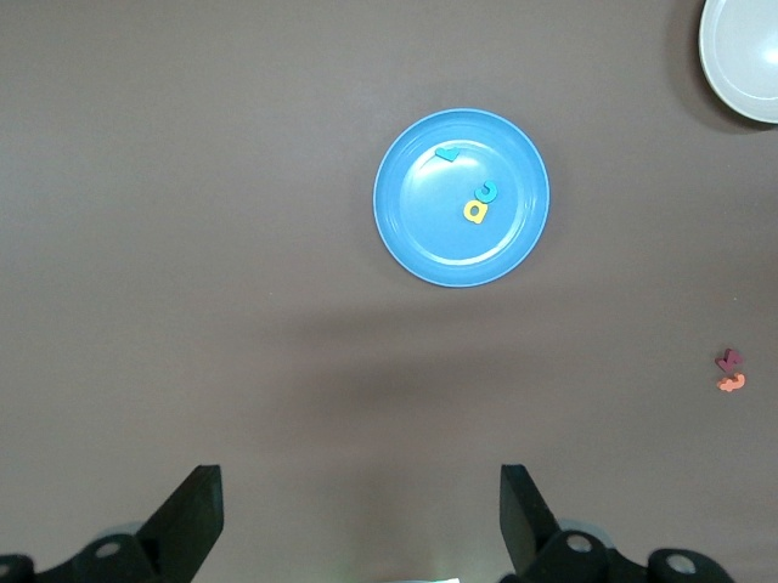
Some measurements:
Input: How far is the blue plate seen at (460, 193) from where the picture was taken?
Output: About 54.3 cm
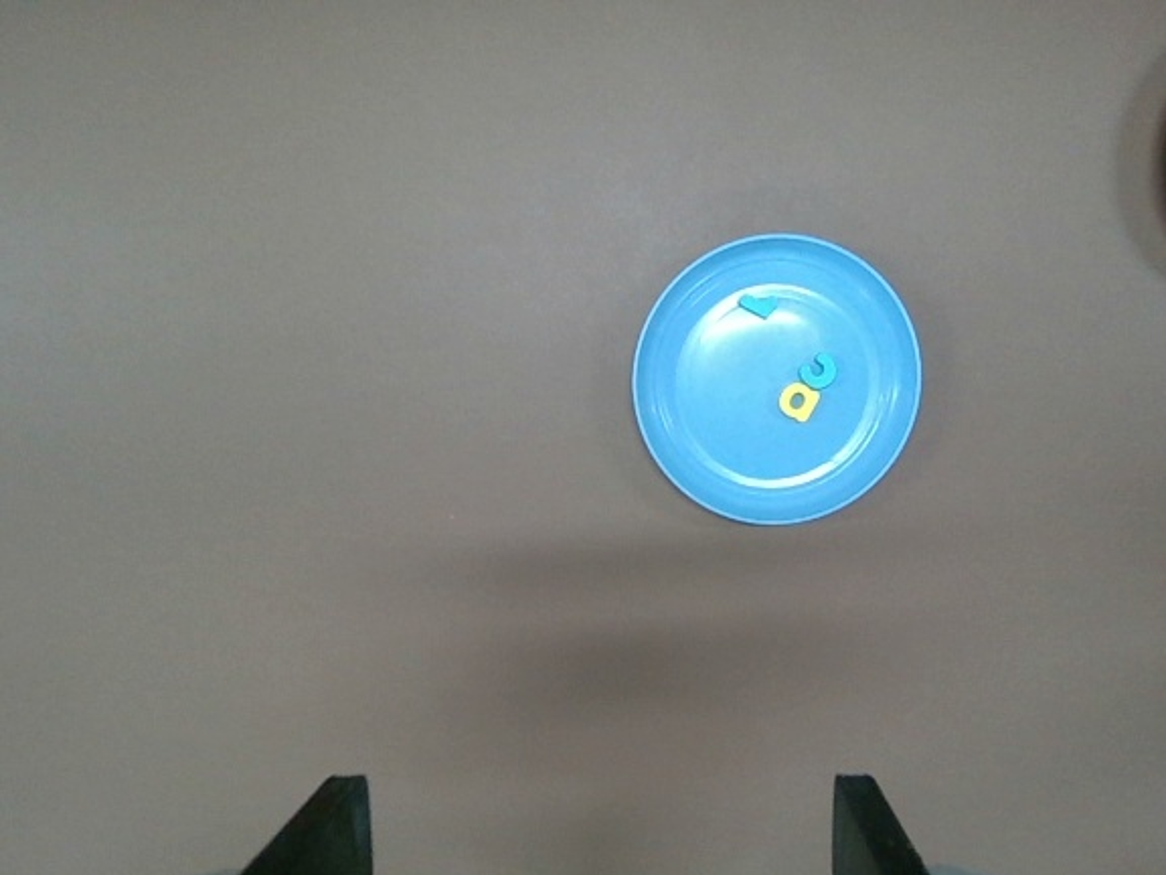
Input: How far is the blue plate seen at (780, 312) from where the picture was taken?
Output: About 54.5 cm
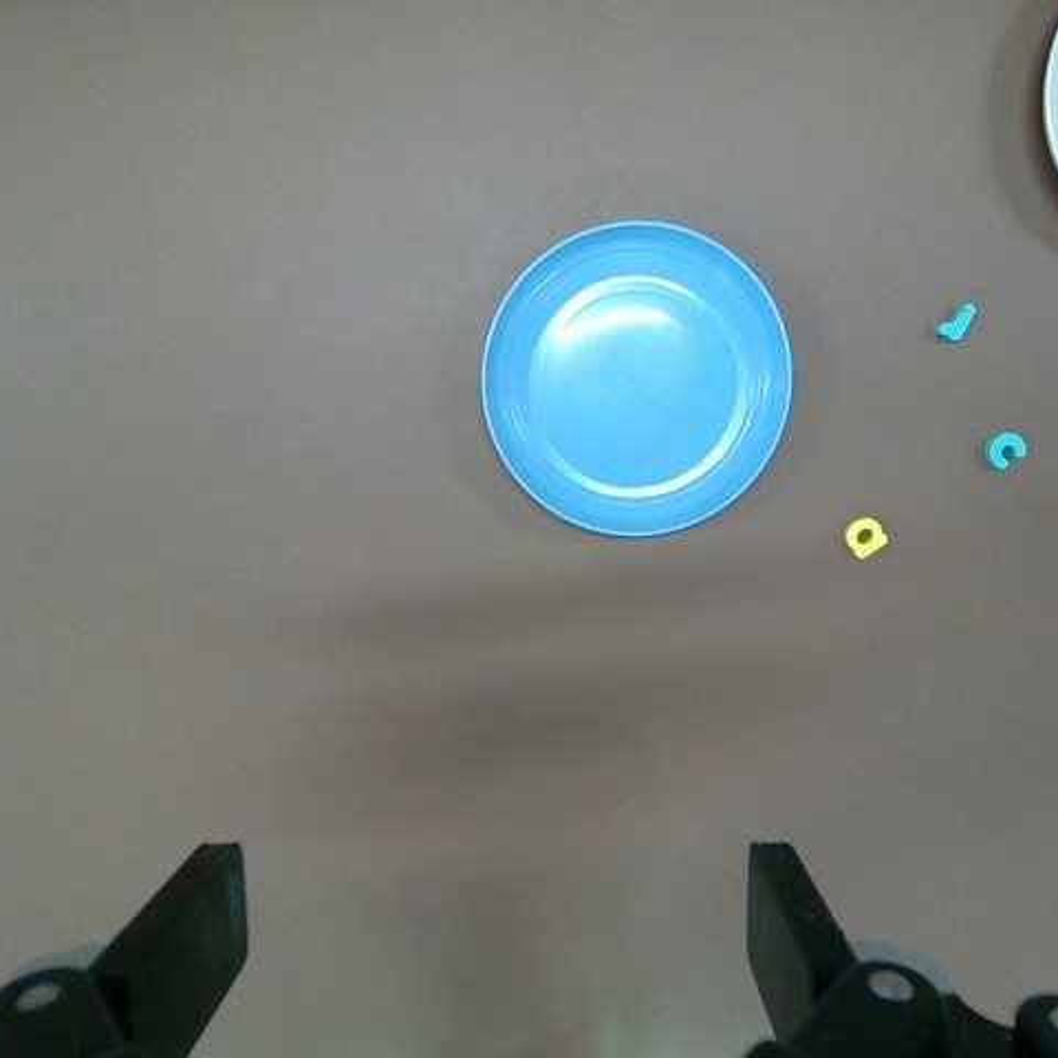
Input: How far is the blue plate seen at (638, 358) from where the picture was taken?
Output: About 55.5 cm
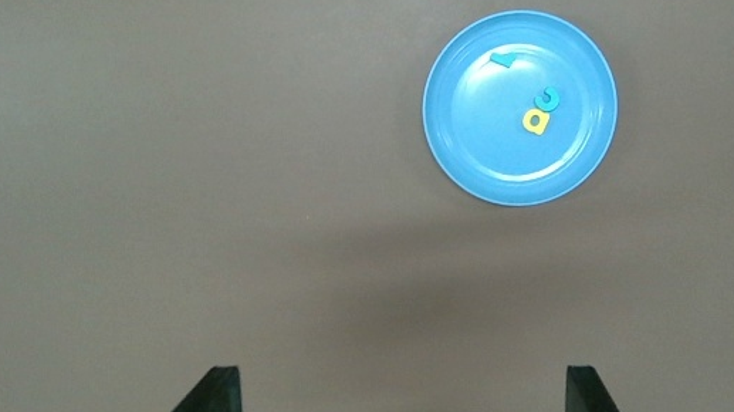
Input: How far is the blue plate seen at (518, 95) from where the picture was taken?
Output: About 57.3 cm
